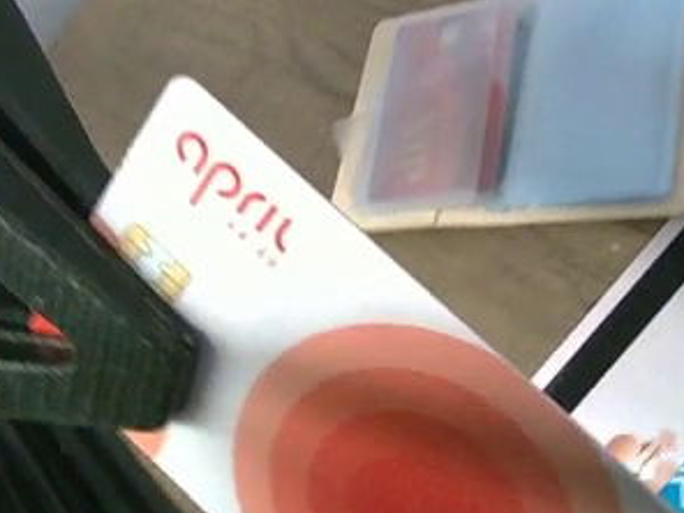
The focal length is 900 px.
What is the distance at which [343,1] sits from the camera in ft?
1.45

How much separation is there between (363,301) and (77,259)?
0.127 ft

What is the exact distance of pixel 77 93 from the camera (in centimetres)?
58.3

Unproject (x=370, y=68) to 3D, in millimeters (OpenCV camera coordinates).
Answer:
(13, -86, 404)

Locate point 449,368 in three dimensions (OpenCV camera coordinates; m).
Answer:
(0.013, 0.013, 0.110)

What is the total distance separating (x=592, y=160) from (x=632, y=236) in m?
0.03

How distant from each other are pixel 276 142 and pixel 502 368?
13.12 inches

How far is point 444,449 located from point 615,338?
18.3cm

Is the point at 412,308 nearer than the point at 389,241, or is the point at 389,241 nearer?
the point at 412,308

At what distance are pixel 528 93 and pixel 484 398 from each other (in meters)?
0.24

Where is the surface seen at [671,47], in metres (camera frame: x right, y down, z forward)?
(0.115, -0.073, 0.305)

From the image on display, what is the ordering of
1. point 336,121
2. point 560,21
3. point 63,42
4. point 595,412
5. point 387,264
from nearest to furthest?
point 387,264, point 595,412, point 560,21, point 336,121, point 63,42

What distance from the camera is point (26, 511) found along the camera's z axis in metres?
0.42

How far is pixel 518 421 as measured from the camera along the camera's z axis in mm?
108

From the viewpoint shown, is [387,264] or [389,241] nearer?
[387,264]

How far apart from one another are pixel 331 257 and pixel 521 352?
0.20 metres

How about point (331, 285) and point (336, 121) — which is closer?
point (331, 285)

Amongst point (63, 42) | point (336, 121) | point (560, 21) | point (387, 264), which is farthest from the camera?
point (63, 42)

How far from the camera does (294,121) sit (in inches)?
16.80

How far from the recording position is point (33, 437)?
0.46 metres

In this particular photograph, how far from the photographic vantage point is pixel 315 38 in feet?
1.46

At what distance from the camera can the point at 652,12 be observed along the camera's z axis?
315 mm

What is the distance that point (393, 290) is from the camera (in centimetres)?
10.9
